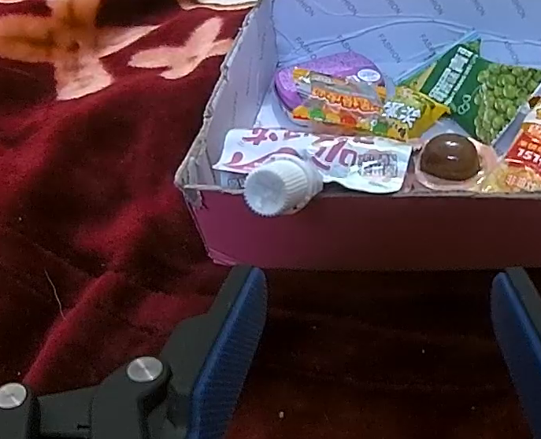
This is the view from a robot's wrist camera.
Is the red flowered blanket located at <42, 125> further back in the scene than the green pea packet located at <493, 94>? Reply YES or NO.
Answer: YES
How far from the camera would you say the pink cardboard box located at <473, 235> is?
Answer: It's roughly 16.0 cm from the lens.
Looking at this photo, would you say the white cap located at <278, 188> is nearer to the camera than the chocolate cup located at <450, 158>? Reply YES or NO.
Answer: YES
